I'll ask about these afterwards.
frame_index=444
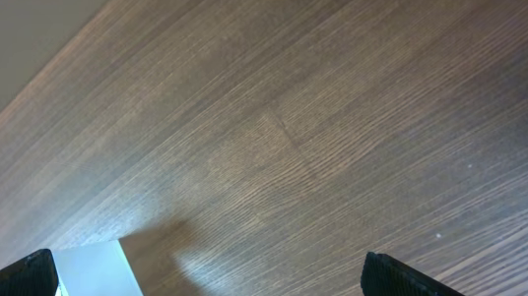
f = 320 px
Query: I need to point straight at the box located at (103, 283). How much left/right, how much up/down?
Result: 0.122 m left, then 0.197 m down.
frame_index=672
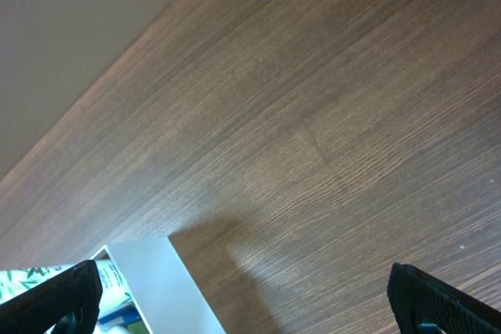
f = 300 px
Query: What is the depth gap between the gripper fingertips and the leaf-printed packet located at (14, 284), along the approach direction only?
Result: 0.103 m.
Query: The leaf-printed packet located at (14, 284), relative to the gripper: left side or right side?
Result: Left.
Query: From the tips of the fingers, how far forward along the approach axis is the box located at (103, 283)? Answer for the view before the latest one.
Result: 0.173 m.
